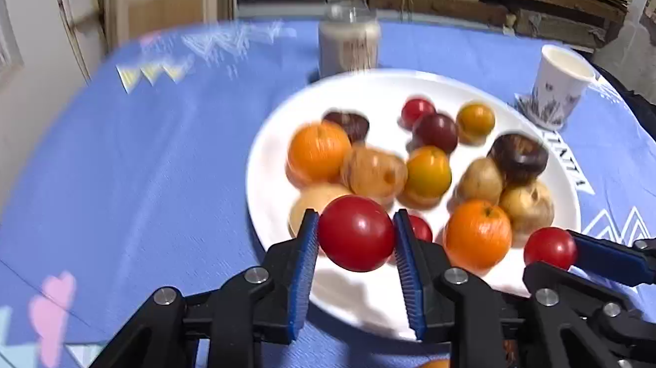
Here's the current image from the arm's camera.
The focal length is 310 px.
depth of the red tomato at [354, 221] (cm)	10.9
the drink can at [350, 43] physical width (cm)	6.1
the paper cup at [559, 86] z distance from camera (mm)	274
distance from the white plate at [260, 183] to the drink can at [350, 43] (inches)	6.4
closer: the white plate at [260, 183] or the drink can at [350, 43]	white plate
